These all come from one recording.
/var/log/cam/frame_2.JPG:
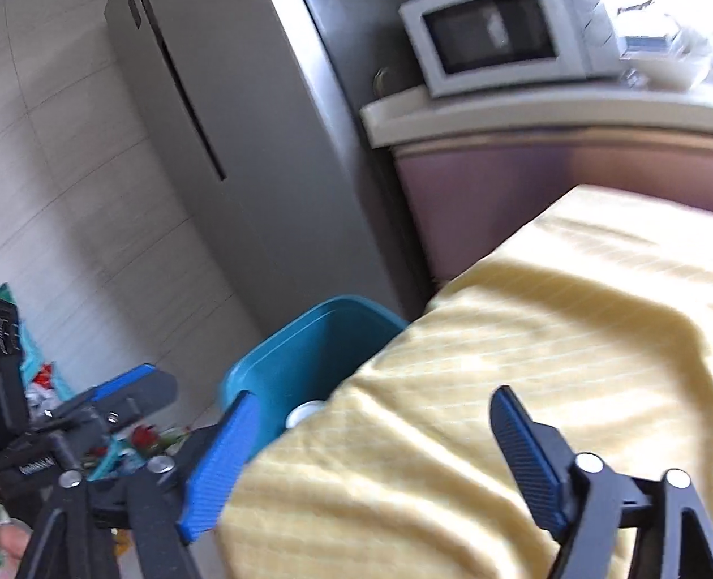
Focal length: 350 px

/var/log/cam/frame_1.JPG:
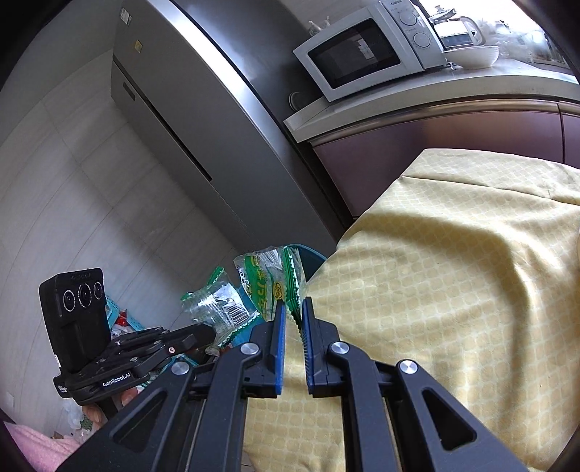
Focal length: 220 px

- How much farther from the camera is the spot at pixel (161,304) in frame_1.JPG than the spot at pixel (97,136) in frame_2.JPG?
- 0.260 m.
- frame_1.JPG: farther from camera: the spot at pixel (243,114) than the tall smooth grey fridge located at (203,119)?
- No.
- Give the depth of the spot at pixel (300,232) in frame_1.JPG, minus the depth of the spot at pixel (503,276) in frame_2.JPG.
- 0.612 m.
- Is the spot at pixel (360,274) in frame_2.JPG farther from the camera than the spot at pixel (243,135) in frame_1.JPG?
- Yes.
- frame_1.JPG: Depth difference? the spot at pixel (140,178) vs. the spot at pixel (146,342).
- 0.892 m.
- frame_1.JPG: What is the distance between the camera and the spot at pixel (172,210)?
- 1.214 m.
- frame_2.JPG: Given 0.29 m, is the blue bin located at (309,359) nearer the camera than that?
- No.
